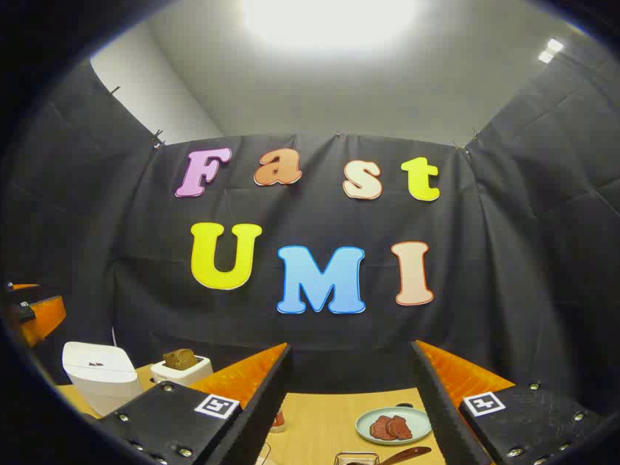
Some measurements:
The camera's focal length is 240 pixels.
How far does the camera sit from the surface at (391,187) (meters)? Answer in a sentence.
Relative to the camera, the surface at (391,187) sits at a depth of 1.095 meters.
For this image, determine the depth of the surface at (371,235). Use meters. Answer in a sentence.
The distance from the camera to the surface at (371,235) is 1.013 meters.
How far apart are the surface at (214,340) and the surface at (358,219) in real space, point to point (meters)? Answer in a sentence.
The direct distance between the surface at (214,340) and the surface at (358,219) works out to 0.893 meters.
